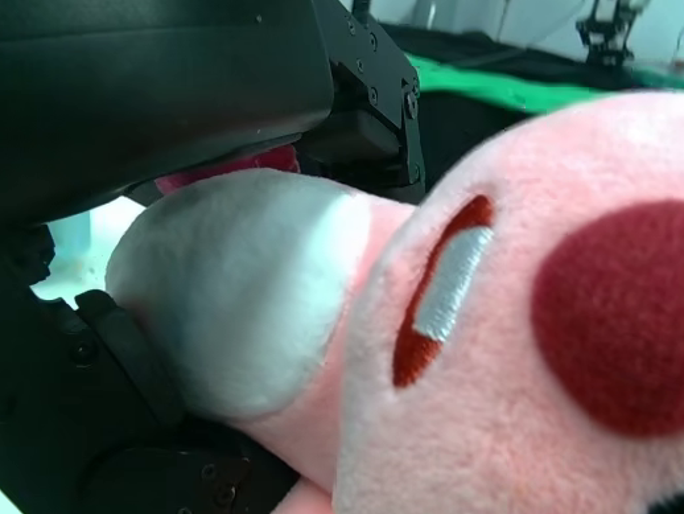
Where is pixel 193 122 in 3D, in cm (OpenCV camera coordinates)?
(-2.0, -1.8, 7.0)

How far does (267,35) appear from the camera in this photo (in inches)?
3.08

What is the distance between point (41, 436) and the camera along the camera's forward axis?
0.074 meters

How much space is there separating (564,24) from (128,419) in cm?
209.5

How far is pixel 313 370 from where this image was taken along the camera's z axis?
0.084 metres

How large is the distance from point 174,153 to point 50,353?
0.033 meters

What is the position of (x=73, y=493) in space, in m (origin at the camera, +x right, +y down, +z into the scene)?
(-0.040, 0.035, 0.077)

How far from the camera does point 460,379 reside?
2.48 inches

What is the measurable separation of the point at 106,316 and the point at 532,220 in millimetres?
63

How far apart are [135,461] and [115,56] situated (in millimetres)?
59

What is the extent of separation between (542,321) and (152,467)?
2.47 inches

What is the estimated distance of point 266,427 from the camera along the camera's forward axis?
8.7 cm

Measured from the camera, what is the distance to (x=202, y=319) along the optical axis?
0.087m

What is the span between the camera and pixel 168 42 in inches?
2.58

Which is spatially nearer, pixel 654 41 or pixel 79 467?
pixel 79 467

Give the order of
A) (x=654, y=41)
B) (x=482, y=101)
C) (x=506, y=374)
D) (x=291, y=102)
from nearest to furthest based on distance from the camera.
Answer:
(x=506, y=374) → (x=291, y=102) → (x=482, y=101) → (x=654, y=41)

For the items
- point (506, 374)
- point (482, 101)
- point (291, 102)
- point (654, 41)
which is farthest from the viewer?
point (654, 41)

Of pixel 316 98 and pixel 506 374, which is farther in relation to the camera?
pixel 316 98

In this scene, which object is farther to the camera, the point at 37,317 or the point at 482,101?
the point at 482,101

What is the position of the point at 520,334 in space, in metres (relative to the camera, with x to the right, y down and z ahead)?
(0.021, 0.009, 0.061)

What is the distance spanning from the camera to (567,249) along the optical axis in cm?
6.1

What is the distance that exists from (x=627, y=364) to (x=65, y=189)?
0.224ft

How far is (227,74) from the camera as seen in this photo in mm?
72
